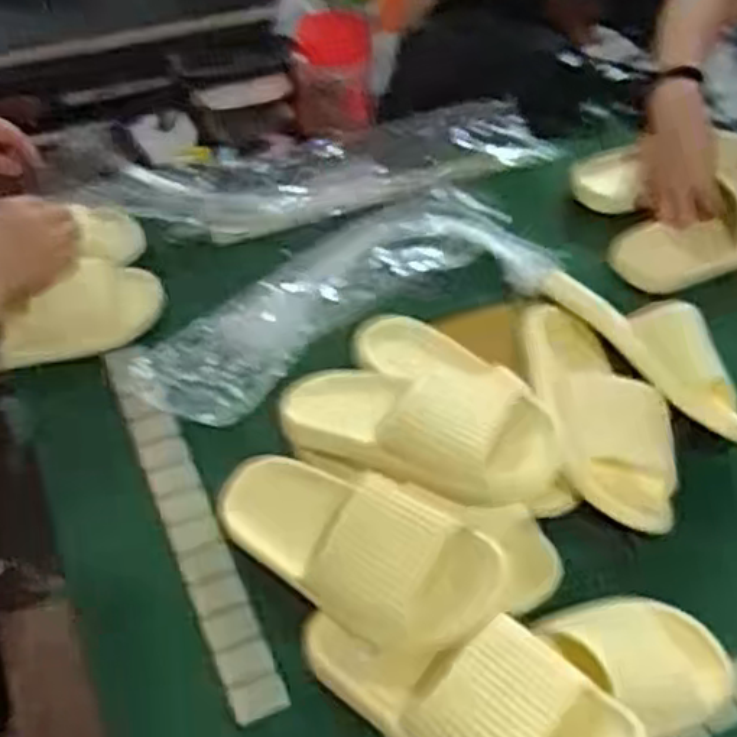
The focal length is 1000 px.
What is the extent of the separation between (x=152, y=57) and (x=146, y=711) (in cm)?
72.5

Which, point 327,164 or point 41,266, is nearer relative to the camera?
point 41,266

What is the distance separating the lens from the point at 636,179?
107.5 centimetres

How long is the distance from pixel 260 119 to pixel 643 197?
447mm

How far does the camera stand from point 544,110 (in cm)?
124.0

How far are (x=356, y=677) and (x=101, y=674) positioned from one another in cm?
19.4

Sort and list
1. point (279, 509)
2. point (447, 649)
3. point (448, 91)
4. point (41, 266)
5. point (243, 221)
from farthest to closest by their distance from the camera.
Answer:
1. point (448, 91)
2. point (243, 221)
3. point (41, 266)
4. point (279, 509)
5. point (447, 649)

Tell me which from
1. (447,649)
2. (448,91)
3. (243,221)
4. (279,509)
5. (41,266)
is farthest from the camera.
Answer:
(448,91)

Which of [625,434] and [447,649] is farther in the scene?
[625,434]

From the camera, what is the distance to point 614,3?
134.4 centimetres

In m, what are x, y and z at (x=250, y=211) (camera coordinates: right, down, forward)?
(-0.125, -0.169, 1.068)

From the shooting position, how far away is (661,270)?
1.027 meters

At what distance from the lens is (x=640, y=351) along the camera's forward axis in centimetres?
85.8

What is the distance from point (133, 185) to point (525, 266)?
1.430 ft

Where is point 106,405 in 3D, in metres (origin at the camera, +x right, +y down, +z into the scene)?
(-0.237, 0.033, 0.915)

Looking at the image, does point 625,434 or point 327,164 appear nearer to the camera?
point 625,434

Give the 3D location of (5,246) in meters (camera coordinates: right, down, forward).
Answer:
(-0.324, -0.110, 0.902)

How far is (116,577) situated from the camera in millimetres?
811

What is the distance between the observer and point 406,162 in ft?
3.615

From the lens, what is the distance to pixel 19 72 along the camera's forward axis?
1.119 meters

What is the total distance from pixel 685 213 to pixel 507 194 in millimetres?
197

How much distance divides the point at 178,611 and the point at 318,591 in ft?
0.406

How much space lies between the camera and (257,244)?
1.047 metres
